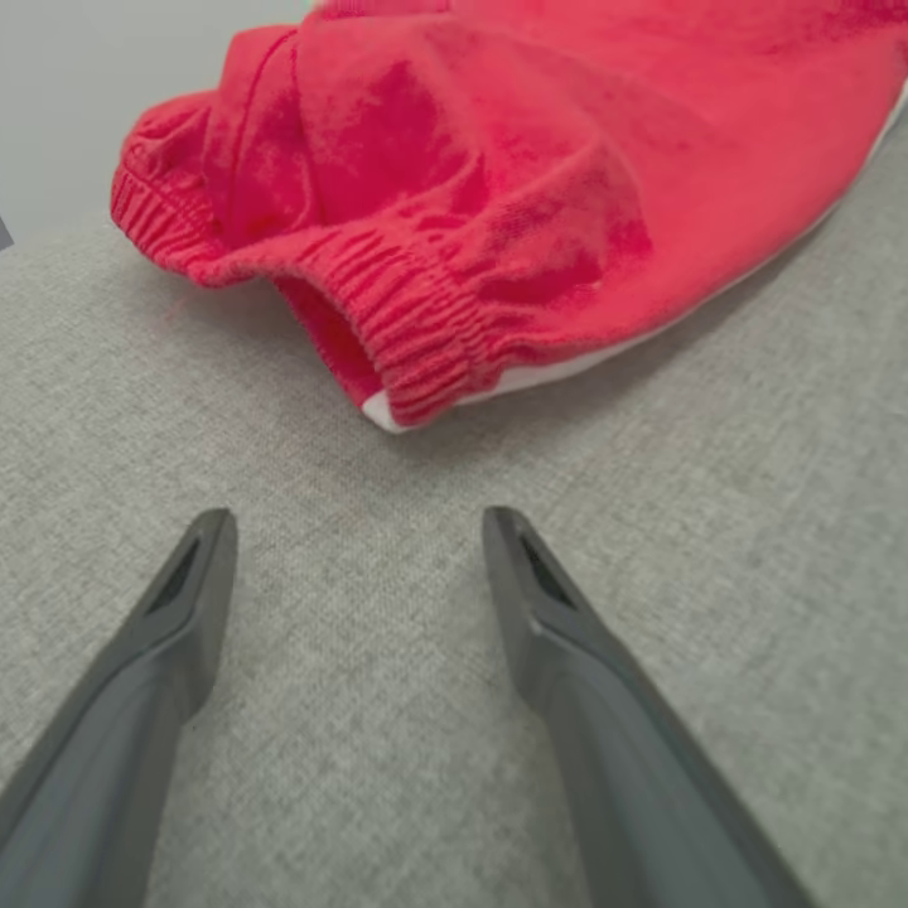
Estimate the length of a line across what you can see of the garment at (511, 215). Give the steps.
Physical size ~ 18.2 cm
Edges: (114, 215), (822, 215)
Apparent size = 822 - 114 = 708 px
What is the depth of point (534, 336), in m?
0.110
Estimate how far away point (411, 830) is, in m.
0.081
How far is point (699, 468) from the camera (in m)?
0.115
